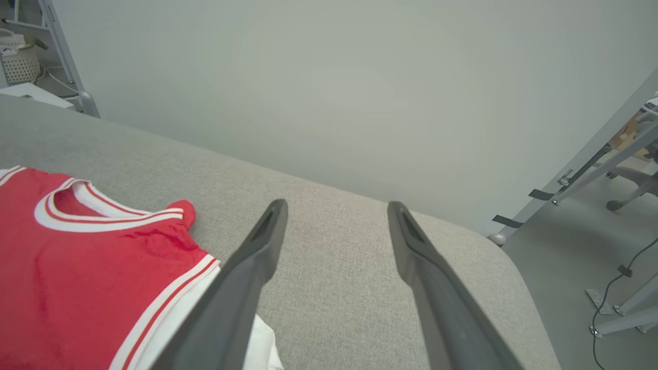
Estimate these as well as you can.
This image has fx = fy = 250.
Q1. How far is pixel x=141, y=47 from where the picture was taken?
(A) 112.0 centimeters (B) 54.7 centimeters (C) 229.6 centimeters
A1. (B) 54.7 centimeters

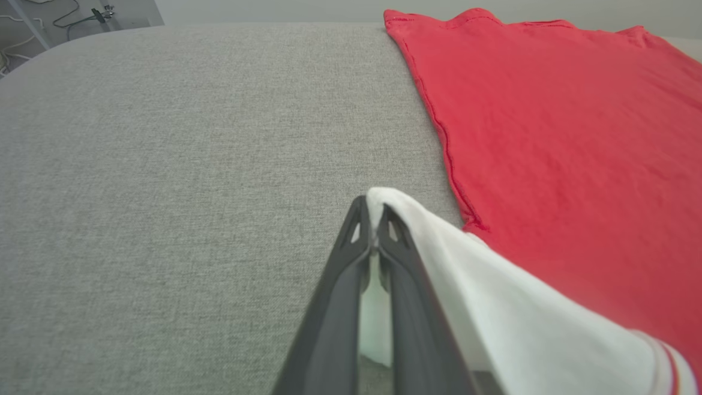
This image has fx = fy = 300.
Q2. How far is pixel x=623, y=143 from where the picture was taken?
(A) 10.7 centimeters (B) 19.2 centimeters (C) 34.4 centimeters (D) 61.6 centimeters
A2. (B) 19.2 centimeters

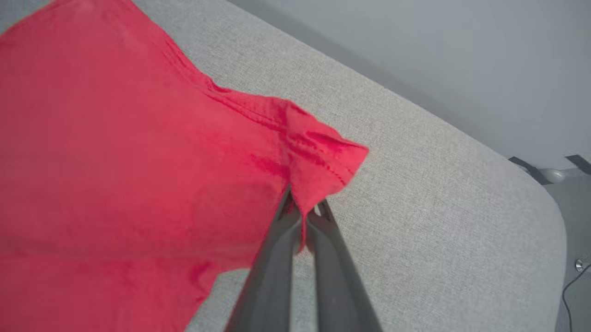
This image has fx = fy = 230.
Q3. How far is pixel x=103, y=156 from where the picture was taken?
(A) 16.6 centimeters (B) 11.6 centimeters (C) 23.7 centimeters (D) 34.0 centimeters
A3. (A) 16.6 centimeters

